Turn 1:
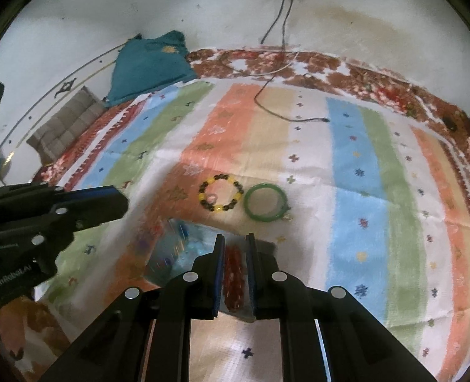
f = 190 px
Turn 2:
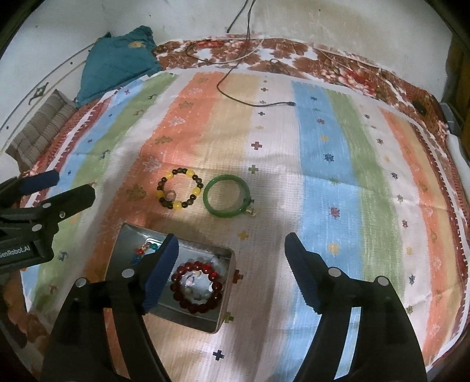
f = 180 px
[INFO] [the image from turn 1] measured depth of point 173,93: 60 cm
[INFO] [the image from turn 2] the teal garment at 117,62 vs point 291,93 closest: point 291,93
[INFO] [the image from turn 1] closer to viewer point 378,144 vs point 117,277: point 117,277
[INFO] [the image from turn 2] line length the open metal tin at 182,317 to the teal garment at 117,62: 91 cm
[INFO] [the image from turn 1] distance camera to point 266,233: 28 cm
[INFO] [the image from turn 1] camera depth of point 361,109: 48 cm
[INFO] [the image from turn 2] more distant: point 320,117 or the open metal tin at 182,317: point 320,117
